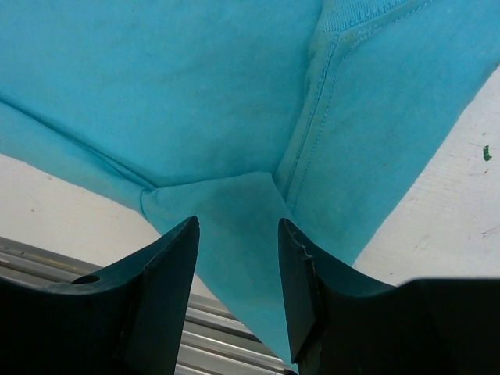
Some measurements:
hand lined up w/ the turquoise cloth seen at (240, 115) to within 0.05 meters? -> yes
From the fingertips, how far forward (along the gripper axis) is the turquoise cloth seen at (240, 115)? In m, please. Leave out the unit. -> 0.059
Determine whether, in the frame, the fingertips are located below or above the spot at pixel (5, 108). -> below
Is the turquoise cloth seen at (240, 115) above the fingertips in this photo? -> yes
